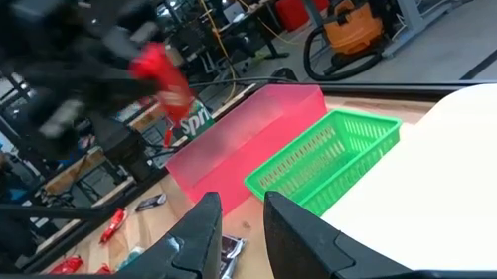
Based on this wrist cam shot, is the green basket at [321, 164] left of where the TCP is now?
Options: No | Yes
No
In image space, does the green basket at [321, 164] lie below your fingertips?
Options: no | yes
no
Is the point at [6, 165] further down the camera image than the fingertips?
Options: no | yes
no
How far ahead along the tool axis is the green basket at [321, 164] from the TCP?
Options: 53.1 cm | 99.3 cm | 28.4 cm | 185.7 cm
28.4 cm
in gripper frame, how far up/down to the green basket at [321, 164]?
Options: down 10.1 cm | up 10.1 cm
down 10.1 cm
